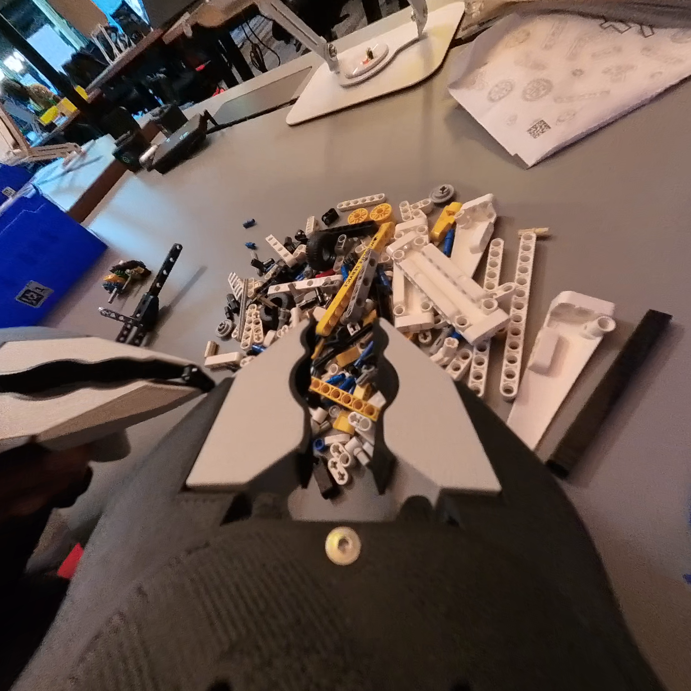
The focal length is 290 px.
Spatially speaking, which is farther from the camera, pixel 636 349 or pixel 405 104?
pixel 405 104

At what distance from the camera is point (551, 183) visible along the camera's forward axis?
0.191 metres

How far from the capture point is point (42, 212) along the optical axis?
44.1 cm

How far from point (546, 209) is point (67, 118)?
15.177ft

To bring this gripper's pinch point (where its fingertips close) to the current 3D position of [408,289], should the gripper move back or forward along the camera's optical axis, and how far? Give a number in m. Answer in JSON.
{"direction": "forward", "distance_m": 0.036}

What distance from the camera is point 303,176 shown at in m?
0.337

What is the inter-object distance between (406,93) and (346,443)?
379 mm

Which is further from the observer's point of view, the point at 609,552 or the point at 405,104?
the point at 405,104

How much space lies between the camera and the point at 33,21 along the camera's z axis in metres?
4.153

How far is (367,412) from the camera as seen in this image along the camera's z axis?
15.8 cm

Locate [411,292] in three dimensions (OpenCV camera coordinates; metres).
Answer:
(0.042, -0.034, 0.187)

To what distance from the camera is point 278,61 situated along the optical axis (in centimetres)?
251.4

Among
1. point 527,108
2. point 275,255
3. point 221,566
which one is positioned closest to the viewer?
point 221,566

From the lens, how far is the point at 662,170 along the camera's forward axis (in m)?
0.164

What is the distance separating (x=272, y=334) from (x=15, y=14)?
7.451m

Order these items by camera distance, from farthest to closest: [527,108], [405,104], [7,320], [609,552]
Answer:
[7,320] > [405,104] > [527,108] > [609,552]

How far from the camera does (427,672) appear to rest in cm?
3.8

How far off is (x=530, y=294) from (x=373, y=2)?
219.9 centimetres

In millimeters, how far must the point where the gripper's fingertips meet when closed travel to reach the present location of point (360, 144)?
261

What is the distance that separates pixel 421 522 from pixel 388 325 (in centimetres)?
7.9

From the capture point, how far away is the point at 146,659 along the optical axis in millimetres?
38

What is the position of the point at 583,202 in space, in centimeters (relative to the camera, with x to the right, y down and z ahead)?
(14.4, -8.7, 17.6)

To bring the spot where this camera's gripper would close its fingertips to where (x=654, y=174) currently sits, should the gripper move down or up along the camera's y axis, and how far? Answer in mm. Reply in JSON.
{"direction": "up", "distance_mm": 83}

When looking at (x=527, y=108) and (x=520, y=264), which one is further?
(x=527, y=108)

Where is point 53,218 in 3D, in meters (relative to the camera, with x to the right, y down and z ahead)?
(-0.456, -0.198, 0.453)

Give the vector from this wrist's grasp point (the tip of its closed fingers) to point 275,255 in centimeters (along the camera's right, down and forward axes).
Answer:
(-6.9, -7.5, 13.5)

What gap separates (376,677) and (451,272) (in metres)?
0.165
